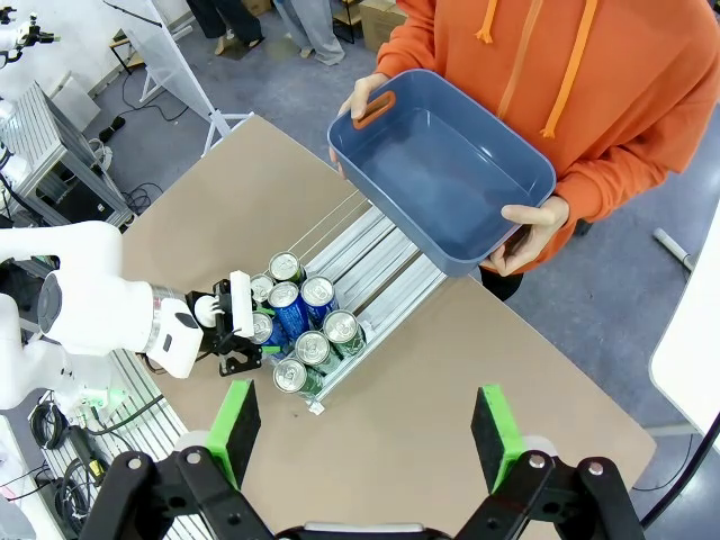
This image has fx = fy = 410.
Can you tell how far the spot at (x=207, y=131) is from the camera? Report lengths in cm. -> About 214.9 cm.
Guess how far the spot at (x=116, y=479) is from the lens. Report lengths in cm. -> About 7.8 cm.
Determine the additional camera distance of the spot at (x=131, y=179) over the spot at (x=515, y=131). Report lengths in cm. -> About 157.0 cm.
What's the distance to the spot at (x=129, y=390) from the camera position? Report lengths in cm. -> About 88.8 cm.
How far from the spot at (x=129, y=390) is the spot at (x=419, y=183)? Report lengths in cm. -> About 84.8 cm.
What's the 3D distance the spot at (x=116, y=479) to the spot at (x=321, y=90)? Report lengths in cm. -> About 236.0 cm.
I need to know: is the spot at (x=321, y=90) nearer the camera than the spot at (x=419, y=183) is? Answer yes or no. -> No.
